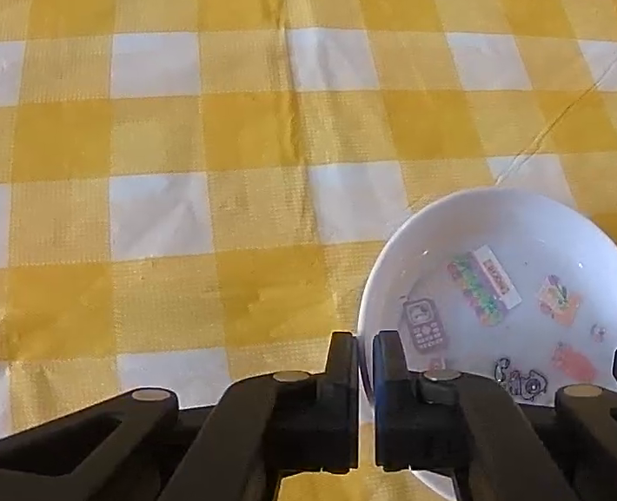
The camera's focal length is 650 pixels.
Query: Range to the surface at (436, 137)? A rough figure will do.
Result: I'd say 218 millimeters.
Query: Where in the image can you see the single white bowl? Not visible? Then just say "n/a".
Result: (507, 283)
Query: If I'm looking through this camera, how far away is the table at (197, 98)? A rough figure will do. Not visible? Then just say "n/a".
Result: Maybe 208 millimeters.
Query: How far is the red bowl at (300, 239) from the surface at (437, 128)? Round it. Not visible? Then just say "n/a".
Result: n/a
